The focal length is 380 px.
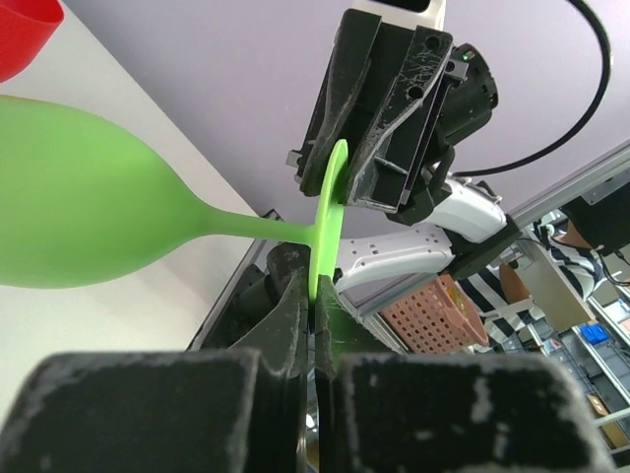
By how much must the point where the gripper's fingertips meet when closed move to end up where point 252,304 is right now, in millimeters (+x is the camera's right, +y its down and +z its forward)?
(-83, 70, 352)

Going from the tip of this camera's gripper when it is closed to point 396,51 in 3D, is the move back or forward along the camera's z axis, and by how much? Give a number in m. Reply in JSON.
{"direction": "forward", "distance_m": 0.061}

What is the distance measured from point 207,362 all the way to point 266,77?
2.375ft

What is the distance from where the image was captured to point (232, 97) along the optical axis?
0.711m

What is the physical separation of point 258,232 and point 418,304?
81.4 cm

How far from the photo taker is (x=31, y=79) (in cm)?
47.2

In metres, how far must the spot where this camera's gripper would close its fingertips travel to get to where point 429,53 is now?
0.143

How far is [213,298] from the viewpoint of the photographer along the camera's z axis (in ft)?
1.674

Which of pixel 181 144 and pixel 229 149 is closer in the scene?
pixel 181 144

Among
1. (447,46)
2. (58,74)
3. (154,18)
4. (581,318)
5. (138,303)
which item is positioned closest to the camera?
(447,46)

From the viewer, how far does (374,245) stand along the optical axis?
51.1 centimetres

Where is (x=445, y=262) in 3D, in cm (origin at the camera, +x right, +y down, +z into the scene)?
(18.5, 3.7, 55.5)

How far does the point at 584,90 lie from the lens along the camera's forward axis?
0.630 metres

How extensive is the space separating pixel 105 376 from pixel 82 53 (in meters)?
0.718

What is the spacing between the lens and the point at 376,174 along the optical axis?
21.5 cm

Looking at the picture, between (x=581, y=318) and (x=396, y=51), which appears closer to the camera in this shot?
(x=396, y=51)

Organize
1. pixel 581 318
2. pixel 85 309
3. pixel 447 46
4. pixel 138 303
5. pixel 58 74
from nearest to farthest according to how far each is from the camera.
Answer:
pixel 447 46, pixel 85 309, pixel 138 303, pixel 58 74, pixel 581 318

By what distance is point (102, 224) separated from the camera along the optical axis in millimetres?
138

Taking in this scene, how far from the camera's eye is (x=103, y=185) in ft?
0.452

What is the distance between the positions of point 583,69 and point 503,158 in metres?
0.177

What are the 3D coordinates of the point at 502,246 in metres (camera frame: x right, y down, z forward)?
(0.261, 0.014, 0.540)

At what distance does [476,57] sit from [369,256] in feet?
0.891

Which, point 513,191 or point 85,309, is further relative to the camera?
point 513,191

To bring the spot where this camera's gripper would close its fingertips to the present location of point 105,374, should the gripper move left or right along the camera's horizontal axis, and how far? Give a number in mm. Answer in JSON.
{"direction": "left", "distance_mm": 16}

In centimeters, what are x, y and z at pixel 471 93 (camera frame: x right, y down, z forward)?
(11.4, -10.7, 28.3)

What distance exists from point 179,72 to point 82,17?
188mm

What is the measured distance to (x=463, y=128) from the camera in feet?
1.034
